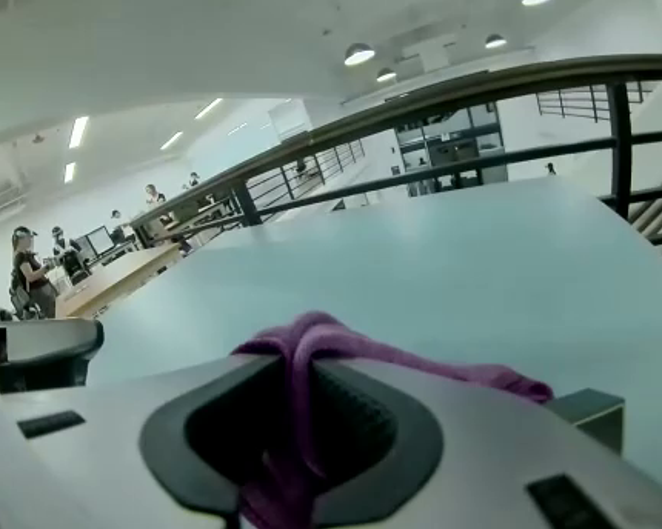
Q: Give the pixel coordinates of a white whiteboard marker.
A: white whiteboard marker not visible
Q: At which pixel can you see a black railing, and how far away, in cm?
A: <479, 102>, 49.1cm
